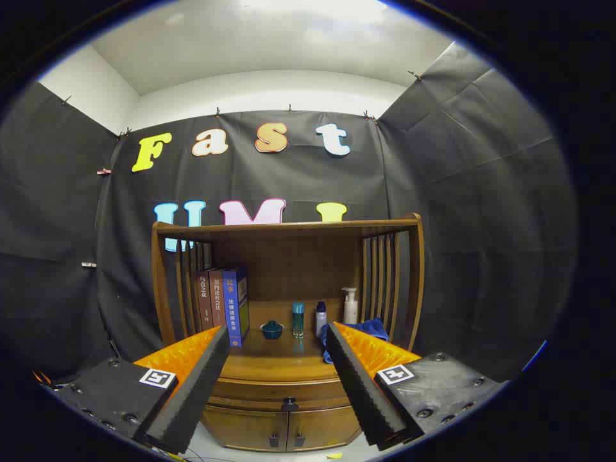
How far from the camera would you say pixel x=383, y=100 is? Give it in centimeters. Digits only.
150.5
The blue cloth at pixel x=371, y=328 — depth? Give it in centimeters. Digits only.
48.3
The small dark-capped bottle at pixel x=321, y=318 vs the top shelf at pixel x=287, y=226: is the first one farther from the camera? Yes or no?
Yes
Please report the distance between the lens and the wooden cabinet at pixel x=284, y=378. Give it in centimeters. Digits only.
34.4
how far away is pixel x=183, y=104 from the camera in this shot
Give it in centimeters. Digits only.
125.1
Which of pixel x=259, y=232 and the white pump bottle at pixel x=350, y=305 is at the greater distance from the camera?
white pump bottle at pixel x=350, y=305
